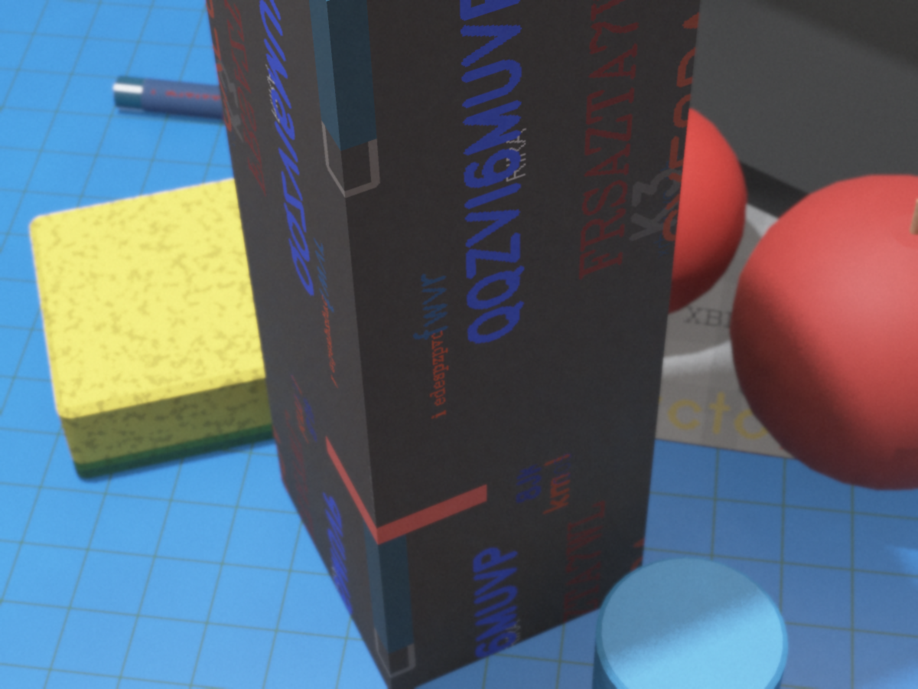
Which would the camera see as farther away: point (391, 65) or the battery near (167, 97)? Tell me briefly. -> That's the battery near (167, 97).
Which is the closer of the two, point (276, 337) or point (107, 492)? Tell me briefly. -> point (276, 337)
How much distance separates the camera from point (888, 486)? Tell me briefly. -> Depth: 45.3 cm.
